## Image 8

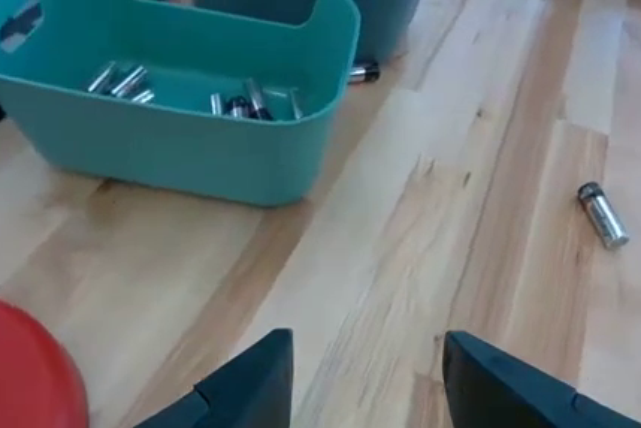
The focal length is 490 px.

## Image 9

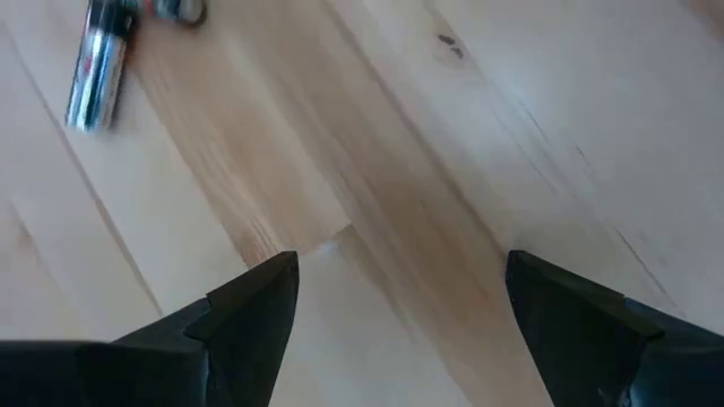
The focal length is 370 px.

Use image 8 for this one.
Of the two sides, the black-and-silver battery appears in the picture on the right.
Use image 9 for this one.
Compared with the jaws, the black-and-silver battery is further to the left in the image.
